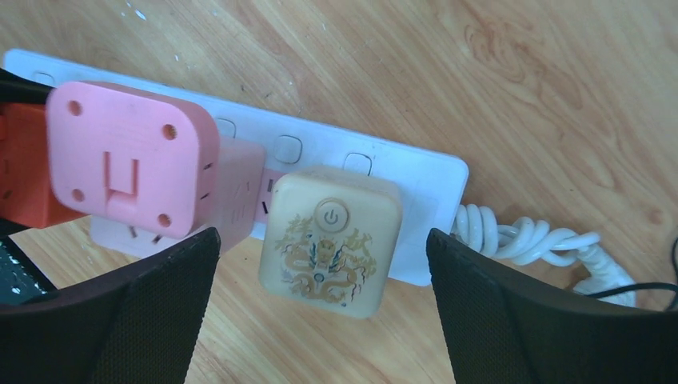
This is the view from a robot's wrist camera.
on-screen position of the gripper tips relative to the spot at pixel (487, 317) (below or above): Above
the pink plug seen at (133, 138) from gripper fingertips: 0.083 meters
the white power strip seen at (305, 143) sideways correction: Left 0.012 meters
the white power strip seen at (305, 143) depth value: 0.200 meters
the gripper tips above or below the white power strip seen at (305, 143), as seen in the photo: Below
